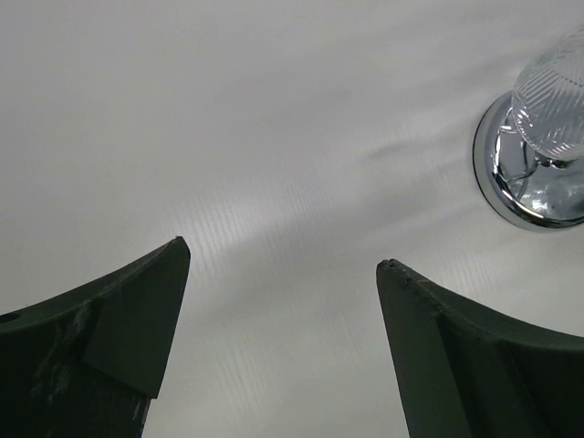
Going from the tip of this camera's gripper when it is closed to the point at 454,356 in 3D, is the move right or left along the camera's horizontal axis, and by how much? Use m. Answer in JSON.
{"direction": "right", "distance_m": 0.042}

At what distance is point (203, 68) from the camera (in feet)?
1.085

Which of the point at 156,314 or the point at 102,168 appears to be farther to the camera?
the point at 102,168

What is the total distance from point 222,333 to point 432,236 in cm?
21.7

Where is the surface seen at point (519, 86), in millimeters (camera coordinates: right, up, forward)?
(137, 84, 216)

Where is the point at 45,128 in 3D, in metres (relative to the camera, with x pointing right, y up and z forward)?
(-0.224, 0.086, 0.318)

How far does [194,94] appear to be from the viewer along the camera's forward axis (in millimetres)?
329

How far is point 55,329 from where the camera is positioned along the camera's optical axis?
0.072m

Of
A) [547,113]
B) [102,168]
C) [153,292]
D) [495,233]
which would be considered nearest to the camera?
[153,292]

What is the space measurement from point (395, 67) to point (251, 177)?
0.579 ft

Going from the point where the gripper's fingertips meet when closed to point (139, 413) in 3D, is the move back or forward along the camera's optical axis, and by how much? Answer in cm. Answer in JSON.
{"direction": "back", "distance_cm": 4.2}

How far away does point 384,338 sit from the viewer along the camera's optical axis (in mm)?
335

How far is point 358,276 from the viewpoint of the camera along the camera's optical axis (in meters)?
0.335

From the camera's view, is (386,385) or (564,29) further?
(564,29)

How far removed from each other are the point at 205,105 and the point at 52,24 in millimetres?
156

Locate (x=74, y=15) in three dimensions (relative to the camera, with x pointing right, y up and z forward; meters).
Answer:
(-0.201, 0.191, 0.323)

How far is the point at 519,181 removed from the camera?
1.090ft

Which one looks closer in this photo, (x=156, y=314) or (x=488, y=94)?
(x=156, y=314)

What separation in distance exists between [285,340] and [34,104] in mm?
311

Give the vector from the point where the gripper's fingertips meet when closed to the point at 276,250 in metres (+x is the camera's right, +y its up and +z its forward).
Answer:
(-0.010, -0.006, 0.181)

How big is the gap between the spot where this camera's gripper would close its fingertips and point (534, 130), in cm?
18.5

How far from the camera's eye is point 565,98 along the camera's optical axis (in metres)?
0.191

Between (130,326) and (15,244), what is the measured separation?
29.0 centimetres

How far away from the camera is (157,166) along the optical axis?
0.324m

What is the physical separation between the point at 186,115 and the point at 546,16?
37.3 centimetres

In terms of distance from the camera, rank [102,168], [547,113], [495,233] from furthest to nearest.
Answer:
1. [495,233]
2. [102,168]
3. [547,113]

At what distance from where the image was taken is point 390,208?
1.115 feet
